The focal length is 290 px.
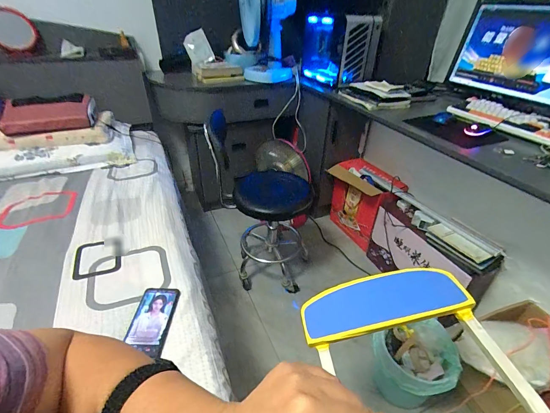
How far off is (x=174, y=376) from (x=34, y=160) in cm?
132.2

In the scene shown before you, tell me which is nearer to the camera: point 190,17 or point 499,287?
point 499,287

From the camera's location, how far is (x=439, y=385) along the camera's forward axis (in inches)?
34.67

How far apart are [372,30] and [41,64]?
58.35 inches

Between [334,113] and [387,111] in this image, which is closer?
[387,111]

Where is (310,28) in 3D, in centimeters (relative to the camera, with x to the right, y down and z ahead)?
(17.2, -85.6, 141.1)

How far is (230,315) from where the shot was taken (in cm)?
131.7

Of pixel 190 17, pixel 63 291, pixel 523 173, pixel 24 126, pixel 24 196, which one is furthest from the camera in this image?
pixel 190 17

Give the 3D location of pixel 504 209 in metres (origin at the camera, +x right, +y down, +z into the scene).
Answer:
(0.828, 0.011, 1.053)

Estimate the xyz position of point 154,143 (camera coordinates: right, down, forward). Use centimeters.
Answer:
(-61.9, -32.4, 150.0)

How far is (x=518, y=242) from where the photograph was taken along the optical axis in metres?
1.05

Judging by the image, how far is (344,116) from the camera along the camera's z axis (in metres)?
1.56

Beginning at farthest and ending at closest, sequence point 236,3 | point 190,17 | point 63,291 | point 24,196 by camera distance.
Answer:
point 190,17
point 236,3
point 24,196
point 63,291

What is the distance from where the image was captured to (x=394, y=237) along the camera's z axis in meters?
1.32

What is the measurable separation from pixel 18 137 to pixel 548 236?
199.7 cm

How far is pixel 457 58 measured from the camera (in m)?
1.23

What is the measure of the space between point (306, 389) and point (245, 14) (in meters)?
1.75

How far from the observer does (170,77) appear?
1.58 metres

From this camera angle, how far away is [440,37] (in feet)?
5.11

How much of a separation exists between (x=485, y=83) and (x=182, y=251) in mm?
1259

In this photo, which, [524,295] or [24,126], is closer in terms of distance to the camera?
[524,295]

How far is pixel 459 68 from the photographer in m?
1.21

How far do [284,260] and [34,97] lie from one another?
132.1cm
